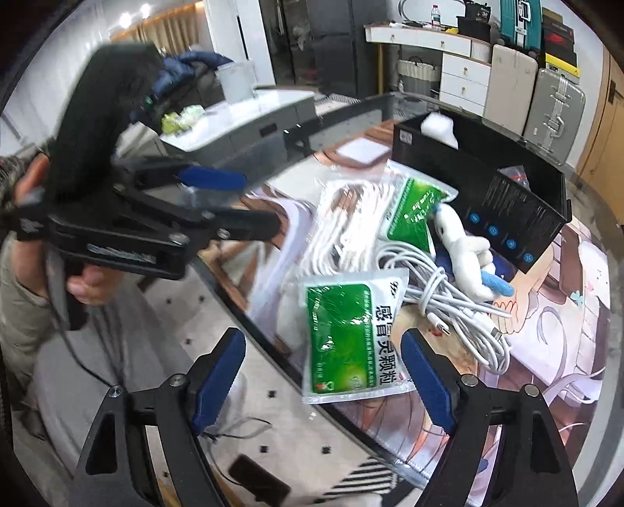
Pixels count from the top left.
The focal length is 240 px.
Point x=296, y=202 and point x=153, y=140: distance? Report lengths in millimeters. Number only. 551
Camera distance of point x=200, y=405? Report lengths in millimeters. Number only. 60
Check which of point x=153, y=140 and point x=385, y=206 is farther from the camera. point x=153, y=140
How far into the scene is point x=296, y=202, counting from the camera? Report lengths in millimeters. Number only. 239
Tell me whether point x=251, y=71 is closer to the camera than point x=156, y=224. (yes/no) no
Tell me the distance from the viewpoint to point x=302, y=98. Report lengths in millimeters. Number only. 785
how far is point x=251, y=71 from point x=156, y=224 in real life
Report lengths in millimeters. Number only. 1259
